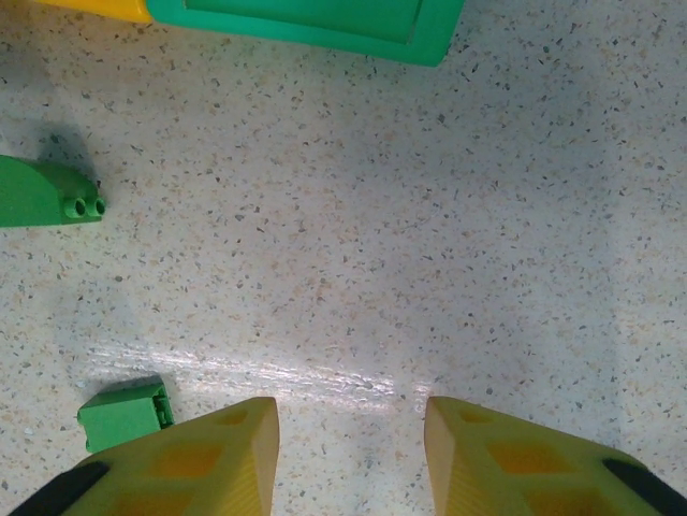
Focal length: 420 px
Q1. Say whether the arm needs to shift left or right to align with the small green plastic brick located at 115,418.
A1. left

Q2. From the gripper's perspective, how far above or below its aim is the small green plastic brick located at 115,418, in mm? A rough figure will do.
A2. down: 92

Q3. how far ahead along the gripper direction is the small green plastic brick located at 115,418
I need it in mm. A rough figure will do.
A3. 85

